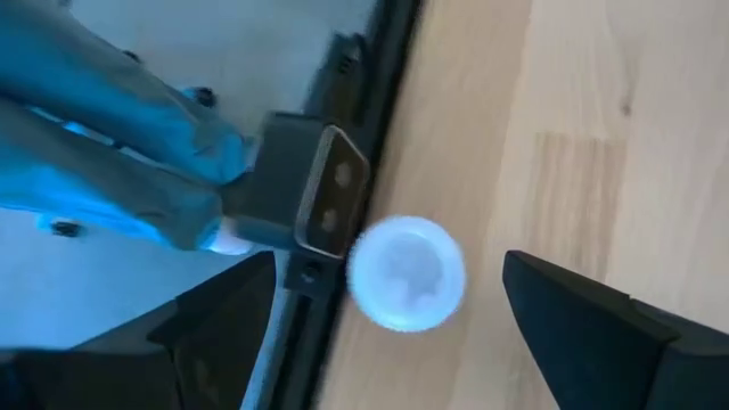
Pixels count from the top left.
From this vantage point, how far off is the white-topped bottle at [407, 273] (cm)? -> 10.2 centimetres
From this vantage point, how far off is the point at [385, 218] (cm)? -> 17.0 centimetres
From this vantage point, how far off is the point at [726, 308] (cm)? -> 12.9 centimetres
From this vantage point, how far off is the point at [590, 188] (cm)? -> 15.0 centimetres
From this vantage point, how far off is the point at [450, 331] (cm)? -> 15.1 centimetres
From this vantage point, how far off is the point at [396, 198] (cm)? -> 17.1 centimetres
